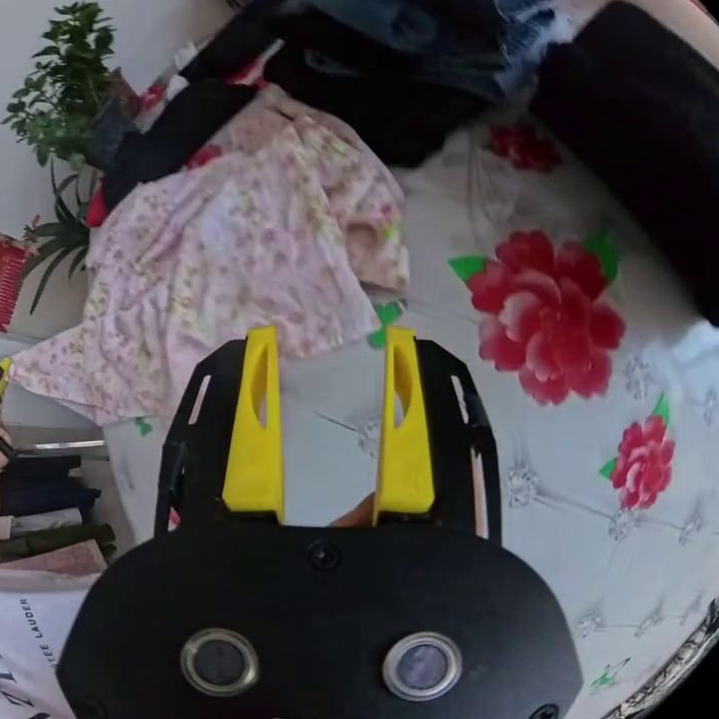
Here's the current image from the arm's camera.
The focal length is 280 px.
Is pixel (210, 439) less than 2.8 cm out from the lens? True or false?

false

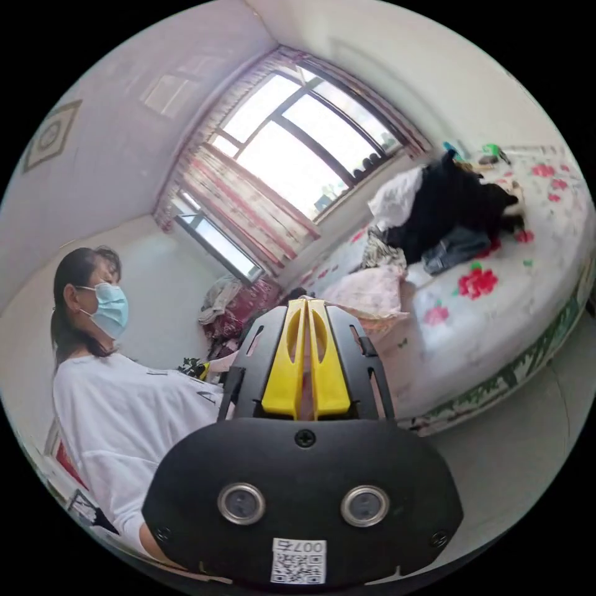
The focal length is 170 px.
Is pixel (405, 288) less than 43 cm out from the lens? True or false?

false

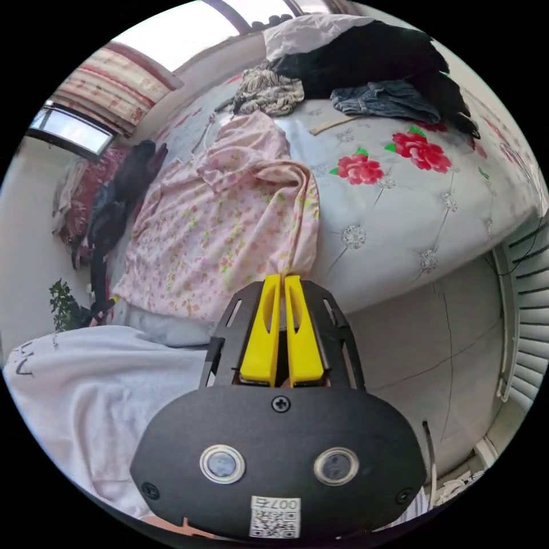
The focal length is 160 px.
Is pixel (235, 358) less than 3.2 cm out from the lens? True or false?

false

